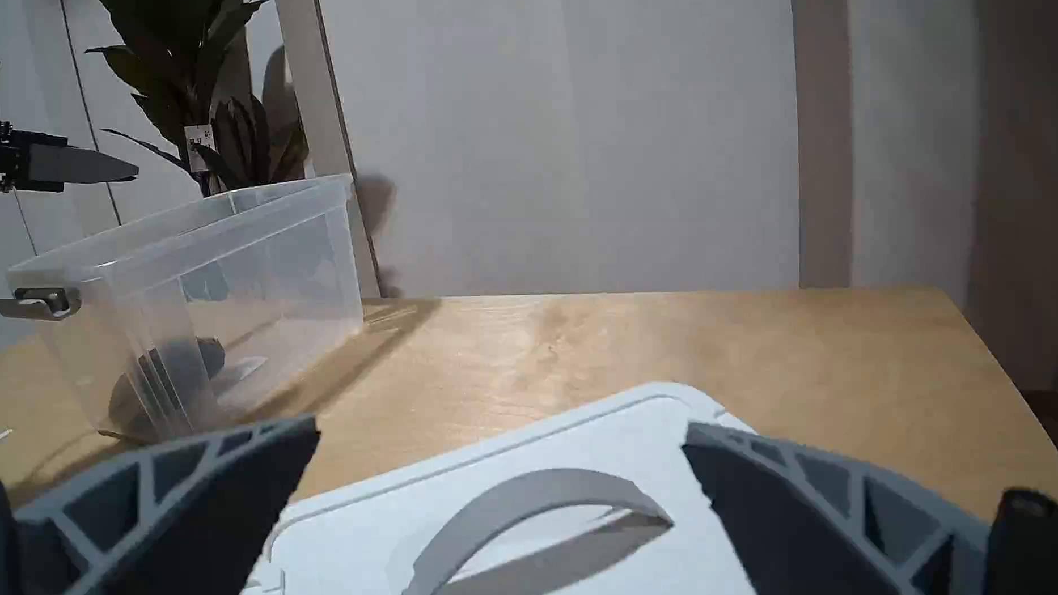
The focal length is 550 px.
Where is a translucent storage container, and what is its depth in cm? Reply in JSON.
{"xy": [181, 313], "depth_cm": 38.2}
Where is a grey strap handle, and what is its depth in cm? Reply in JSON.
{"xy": [549, 488], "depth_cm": 22.9}
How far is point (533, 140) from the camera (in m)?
1.555
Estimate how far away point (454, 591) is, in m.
0.237
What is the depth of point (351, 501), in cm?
30.5
